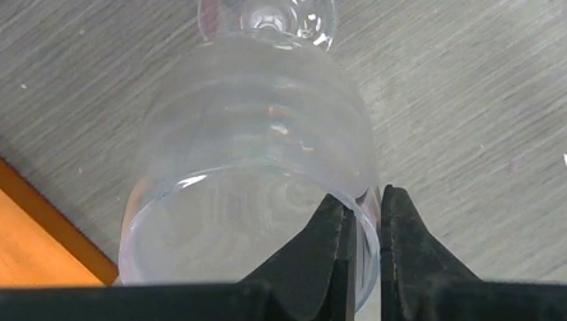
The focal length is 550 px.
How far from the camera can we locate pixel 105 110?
31.6 centimetres

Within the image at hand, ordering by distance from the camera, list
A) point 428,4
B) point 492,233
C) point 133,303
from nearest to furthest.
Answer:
point 133,303, point 428,4, point 492,233

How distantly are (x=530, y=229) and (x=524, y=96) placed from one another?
8.9 centimetres

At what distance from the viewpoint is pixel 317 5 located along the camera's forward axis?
0.934 feet

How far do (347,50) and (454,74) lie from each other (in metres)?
0.062

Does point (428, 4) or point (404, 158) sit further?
point (404, 158)

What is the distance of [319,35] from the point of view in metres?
0.290

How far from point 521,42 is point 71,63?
0.794 ft

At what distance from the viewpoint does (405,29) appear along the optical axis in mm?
287

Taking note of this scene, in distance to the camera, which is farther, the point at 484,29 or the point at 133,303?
the point at 484,29

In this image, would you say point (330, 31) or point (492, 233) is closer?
point (330, 31)

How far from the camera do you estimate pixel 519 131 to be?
12.01 inches

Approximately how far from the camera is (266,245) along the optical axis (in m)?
0.155

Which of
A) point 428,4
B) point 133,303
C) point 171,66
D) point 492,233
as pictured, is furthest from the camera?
point 492,233

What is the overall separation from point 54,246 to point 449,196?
22.5cm

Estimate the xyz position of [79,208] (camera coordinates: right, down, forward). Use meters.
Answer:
(-0.114, 0.027, 0.340)

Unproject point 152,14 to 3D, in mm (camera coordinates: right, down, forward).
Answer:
(-66, -76, 294)

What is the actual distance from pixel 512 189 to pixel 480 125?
0.048 metres

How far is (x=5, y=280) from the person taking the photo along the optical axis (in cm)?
33.8

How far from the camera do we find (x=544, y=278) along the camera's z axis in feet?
1.124

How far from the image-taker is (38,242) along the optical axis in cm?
32.8

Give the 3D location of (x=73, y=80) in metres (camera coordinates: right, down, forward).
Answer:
(-0.109, -0.043, 0.311)

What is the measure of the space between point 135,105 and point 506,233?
0.761 ft
